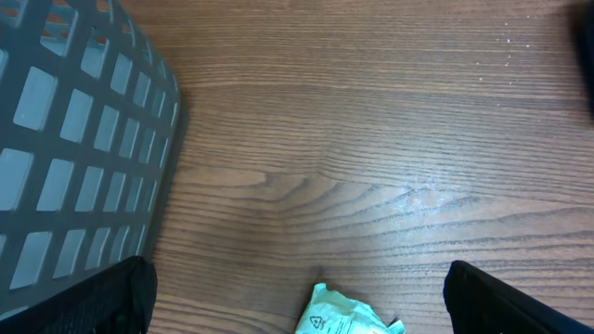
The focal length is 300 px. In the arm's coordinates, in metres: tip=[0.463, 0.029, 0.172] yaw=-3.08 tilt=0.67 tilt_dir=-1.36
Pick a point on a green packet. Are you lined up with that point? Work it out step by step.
Green packet: pixel (337, 314)
Spot straight below the gripper: (320, 245)
Gap right in the image ≈ 0.014 m
Gap up in the image ≈ -0.051 m
Image right, in the arm's axes = (cos(yaw), sin(yaw)) = (cos(-3.08), sin(-3.08)) = (-0.998, -0.062)
Image up, in the arm's axes = (-sin(yaw), cos(yaw)) = (0.062, -0.998)
Move = gap right * image right + gap up * image up = 0.014 * (-0.998, -0.062) + (-0.051) * (0.062, -0.998) = (-0.017, 0.050) m
Target = tip + move = (0.463, 0.029) + (-0.017, 0.050) = (0.446, 0.079) m
Distance to move = sqrt((-0.017)^2 + 0.050^2) = 0.053 m
Lined up (within 0.02 m)? 0.053 >= 0.02, so no
